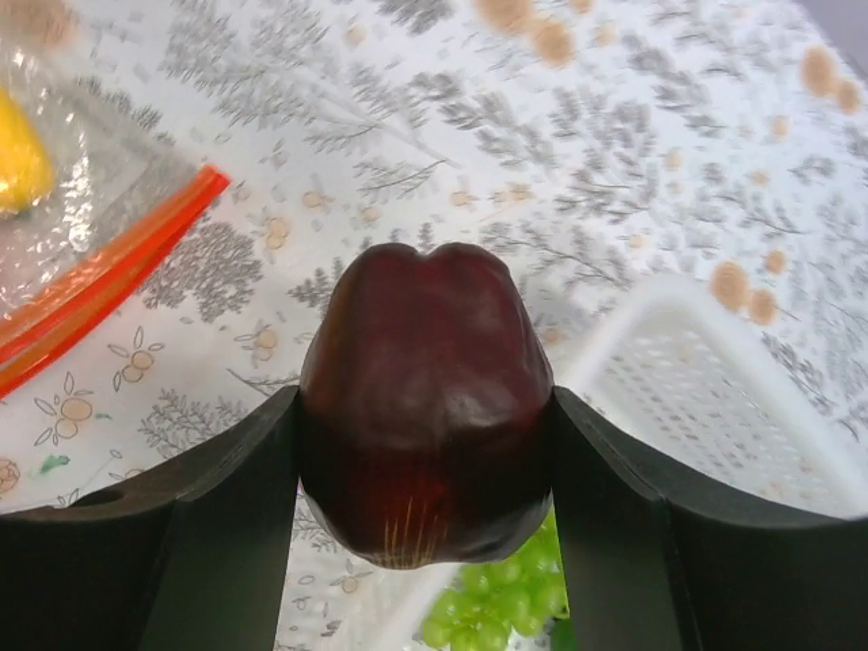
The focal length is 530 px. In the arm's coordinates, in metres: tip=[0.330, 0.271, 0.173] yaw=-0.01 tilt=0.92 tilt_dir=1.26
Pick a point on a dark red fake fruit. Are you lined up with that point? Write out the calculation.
Dark red fake fruit: pixel (425, 400)
Going straight down, the gripper lands at: (429, 399)
Offset right in the image: about -0.011 m
Offset up in the image: about 0.004 m
Image right, in the arm's axes = (cos(yaw), sin(yaw)) = (cos(-0.01), sin(-0.01)) = (1.000, -0.010)
Image up, in the arm's axes = (-sin(yaw), cos(yaw)) = (0.010, 1.000)
Move = offset right * image right + offset up * image up = -0.011 * (1.000, -0.010) + 0.004 * (0.010, 1.000) = (-0.011, 0.004) m
Target = tip + move = (0.330, 0.271) + (-0.011, 0.004) = (0.319, 0.275) m
Distance to move = sqrt((-0.011)^2 + 0.004^2) = 0.012 m
Lined up (within 0.02 m)? 0.012 < 0.02, so yes
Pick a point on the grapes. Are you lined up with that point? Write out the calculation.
Grapes: pixel (502, 610)
Going straight down, the gripper lands at: (429, 399)
Offset right in the image: about 0.093 m
Offset up in the image: about -0.145 m
Image right, in the arm's axes = (cos(yaw), sin(yaw)) = (cos(-0.01), sin(-0.01)) = (1.000, -0.010)
Image up, in the arm's axes = (-sin(yaw), cos(yaw)) = (0.010, 1.000)
Move = offset right * image right + offset up * image up = 0.093 * (1.000, -0.010) + (-0.145) * (0.010, 1.000) = (0.092, -0.146) m
Target = tip + move = (0.330, 0.271) + (0.092, -0.146) = (0.422, 0.125) m
Distance to move = sqrt(0.092^2 + (-0.146)^2) = 0.173 m
Lined up (within 0.02 m)? 0.173 >= 0.02, so no
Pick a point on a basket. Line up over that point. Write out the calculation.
Basket: pixel (733, 407)
Going straight down, the gripper lands at: (429, 399)
Offset right in the image: about 0.212 m
Offset up in the image: about -0.026 m
Image right, in the arm's axes = (cos(yaw), sin(yaw)) = (cos(-0.01), sin(-0.01)) = (1.000, -0.010)
Image up, in the arm's axes = (-sin(yaw), cos(yaw)) = (0.010, 1.000)
Move = offset right * image right + offset up * image up = 0.212 * (1.000, -0.010) + (-0.026) * (0.010, 1.000) = (0.212, -0.028) m
Target = tip + move = (0.330, 0.271) + (0.212, -0.028) = (0.542, 0.243) m
Distance to move = sqrt(0.212^2 + (-0.028)^2) = 0.214 m
Lined up before moving (within 0.02 m)? 0.214 >= 0.02, so no
